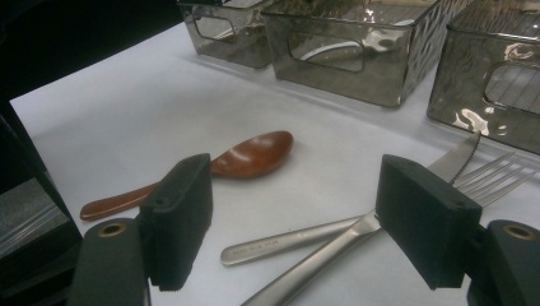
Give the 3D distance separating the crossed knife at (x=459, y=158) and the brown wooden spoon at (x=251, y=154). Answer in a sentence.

That's roughly 14.9 cm.

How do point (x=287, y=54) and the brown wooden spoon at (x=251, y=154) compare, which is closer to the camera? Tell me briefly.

Going with the brown wooden spoon at (x=251, y=154).

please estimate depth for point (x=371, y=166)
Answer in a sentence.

I'd say 21.2 cm.

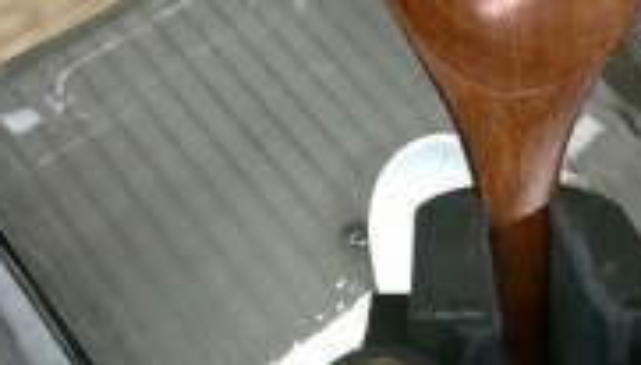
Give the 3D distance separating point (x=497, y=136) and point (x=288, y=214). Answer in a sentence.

That's roughly 17.1 cm.

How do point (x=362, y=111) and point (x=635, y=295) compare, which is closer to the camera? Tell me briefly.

Going with point (x=635, y=295).

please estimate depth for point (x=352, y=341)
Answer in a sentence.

I'd say 23.2 cm.

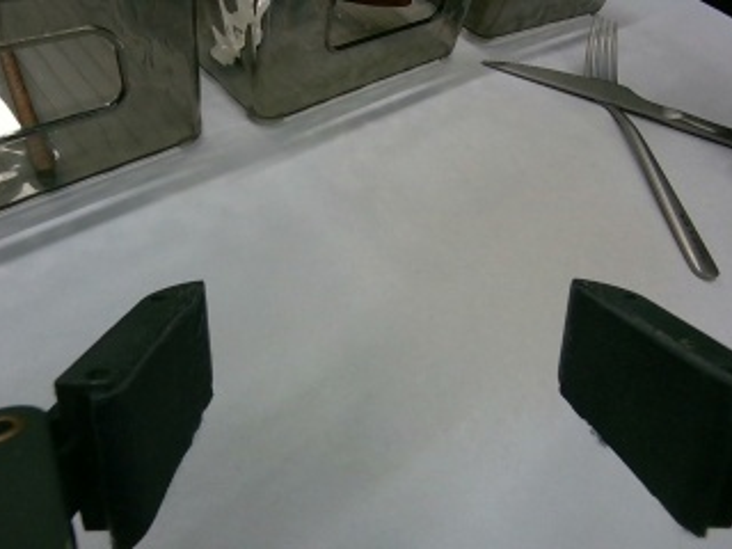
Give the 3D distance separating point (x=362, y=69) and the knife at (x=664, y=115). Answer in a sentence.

That's roughly 20.5 cm.

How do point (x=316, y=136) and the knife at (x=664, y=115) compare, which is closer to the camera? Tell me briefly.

Going with point (x=316, y=136).

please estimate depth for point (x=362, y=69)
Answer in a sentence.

I'd say 25.8 cm.

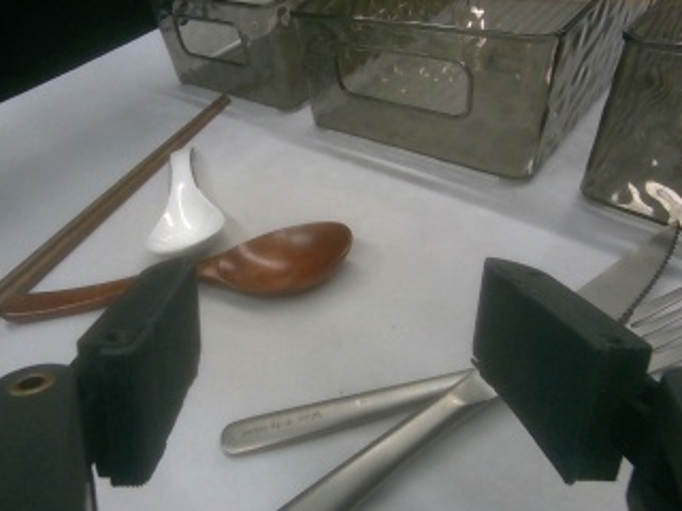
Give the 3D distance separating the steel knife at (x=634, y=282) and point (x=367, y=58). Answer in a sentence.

That's roughly 16.9 cm.

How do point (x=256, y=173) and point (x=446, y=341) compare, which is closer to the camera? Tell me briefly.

Going with point (x=446, y=341).

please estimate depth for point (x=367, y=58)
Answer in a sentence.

I'd say 25.8 cm.

